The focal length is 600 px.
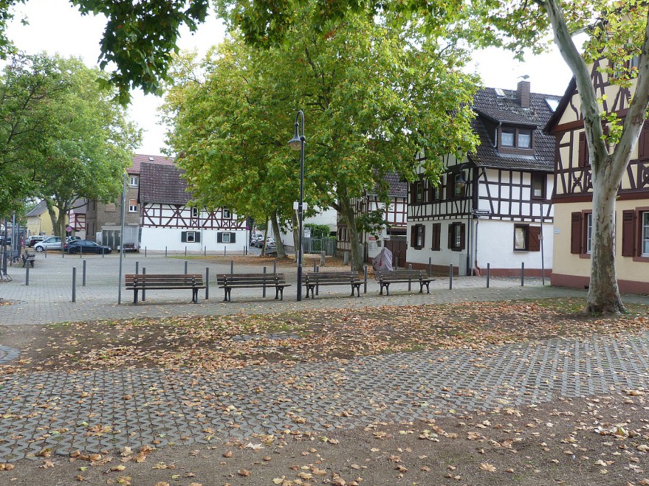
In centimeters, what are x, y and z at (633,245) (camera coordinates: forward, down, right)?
(1993, 10, 1050)

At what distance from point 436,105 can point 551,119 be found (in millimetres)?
4726

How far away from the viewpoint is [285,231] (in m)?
43.6

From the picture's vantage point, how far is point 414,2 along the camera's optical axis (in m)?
10.1

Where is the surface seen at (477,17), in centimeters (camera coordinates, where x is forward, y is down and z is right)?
(1919, -734, 496)

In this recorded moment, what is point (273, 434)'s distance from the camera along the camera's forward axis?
5.69 metres

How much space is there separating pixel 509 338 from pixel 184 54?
27890 millimetres

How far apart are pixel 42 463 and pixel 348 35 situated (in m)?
22.0

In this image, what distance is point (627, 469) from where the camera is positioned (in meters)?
4.83

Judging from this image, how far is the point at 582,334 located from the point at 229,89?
753 inches

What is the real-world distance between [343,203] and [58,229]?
148 ft

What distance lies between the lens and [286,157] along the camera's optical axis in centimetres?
2457

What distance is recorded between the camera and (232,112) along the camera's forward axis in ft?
83.4

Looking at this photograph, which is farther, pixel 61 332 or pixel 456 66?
pixel 456 66

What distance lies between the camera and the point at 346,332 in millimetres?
11691

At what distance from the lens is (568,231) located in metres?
23.0

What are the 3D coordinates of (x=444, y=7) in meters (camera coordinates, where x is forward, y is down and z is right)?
(11.46, -4.58, 2.32)

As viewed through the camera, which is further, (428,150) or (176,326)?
(428,150)

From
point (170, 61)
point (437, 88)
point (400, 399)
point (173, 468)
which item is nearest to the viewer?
point (173, 468)

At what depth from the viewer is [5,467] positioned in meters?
4.82

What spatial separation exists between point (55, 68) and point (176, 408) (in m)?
13.3

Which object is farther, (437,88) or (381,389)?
(437,88)

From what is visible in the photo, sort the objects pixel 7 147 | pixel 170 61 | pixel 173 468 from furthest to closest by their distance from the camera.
pixel 7 147
pixel 170 61
pixel 173 468
